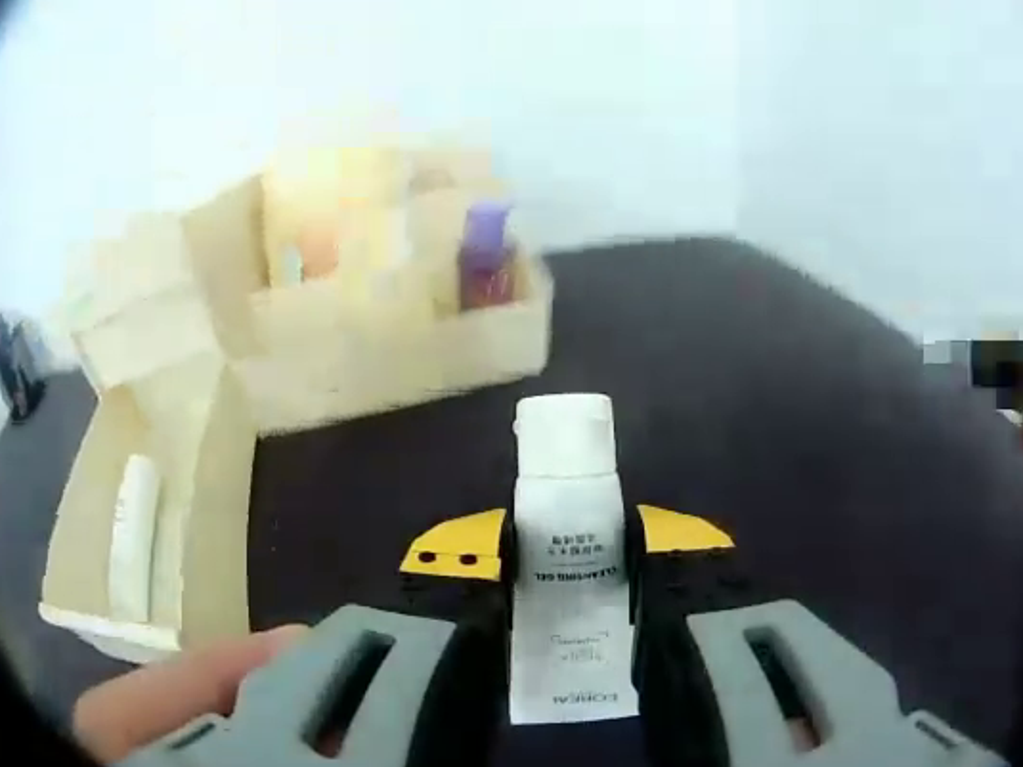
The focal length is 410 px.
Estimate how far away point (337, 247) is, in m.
0.283
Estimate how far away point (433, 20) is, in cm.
28.9
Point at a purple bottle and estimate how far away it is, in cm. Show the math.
Pixel: (486, 255)
Edge pixels: (459, 257), (513, 254)
Size in pixels = sqrt((513 - 459)^2 + (257 - 254)^2) = 54 px
True size: about 3.5 cm
Depth = focal length * true size / size in pixels = 410 * 3.5 / 54 = 26.6 cm
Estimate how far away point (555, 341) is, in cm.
33.0
